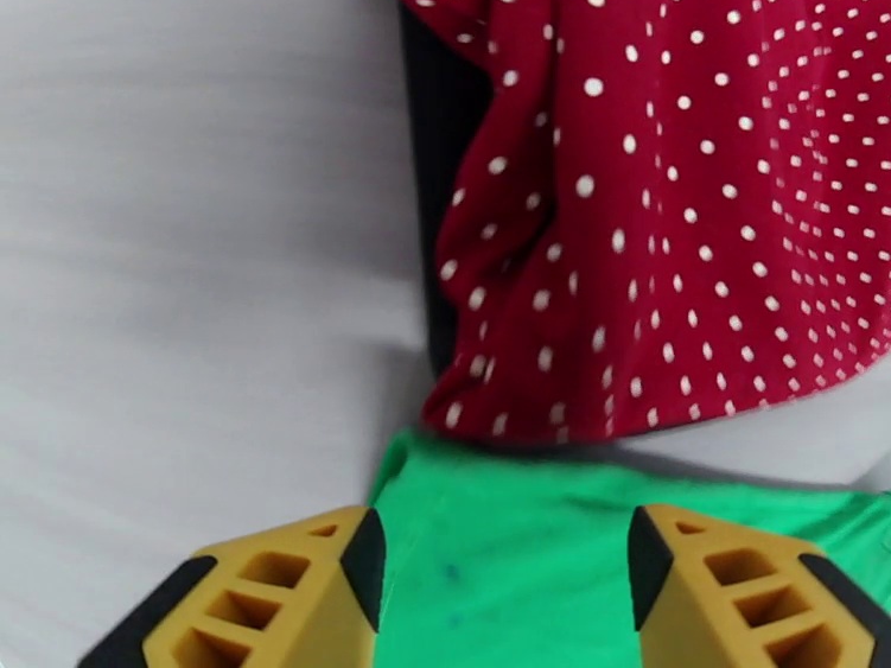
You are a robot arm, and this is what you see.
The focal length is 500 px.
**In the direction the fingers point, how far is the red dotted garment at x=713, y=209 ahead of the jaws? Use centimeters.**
6.2 cm

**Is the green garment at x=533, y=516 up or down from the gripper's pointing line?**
down

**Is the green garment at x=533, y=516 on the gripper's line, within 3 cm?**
no

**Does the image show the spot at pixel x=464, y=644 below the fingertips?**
yes

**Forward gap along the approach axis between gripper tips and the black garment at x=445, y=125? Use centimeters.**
9.2 cm

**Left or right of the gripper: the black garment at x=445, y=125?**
left

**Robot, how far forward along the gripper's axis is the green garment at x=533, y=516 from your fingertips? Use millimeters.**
47 mm

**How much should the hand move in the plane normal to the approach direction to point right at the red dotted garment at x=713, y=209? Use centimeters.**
right: 5.8 cm, then up: 4.8 cm

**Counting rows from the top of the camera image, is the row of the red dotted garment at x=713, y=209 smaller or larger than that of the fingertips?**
smaller

